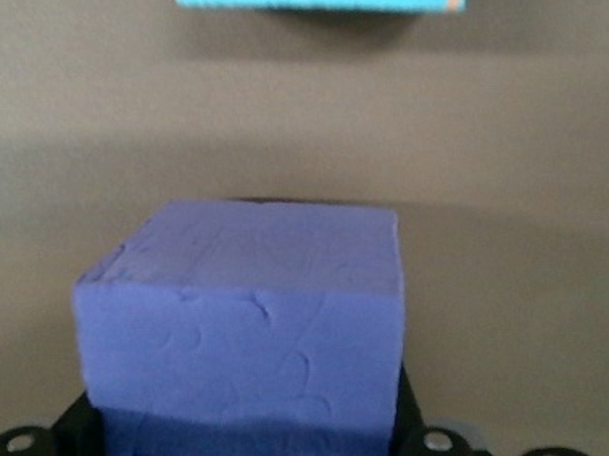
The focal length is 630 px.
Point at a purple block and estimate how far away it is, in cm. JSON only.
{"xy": [239, 331], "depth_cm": 11.1}
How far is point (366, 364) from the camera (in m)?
0.110
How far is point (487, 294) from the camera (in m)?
0.195
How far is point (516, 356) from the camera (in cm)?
19.9
